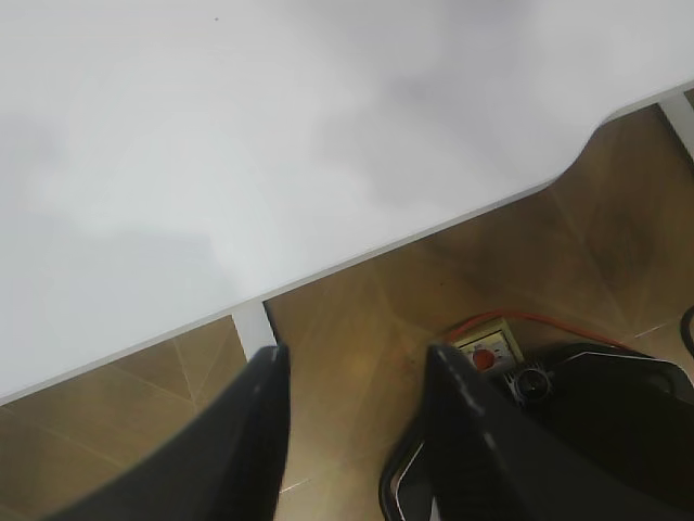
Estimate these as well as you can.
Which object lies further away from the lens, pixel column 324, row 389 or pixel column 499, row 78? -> pixel column 324, row 389
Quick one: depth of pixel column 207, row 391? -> 1022 mm
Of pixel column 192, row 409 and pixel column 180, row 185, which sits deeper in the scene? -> pixel column 192, row 409
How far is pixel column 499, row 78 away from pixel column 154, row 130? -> 218 mm
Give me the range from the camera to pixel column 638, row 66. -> 334 mm
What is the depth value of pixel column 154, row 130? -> 333 mm
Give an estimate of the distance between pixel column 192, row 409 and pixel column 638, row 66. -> 932 mm
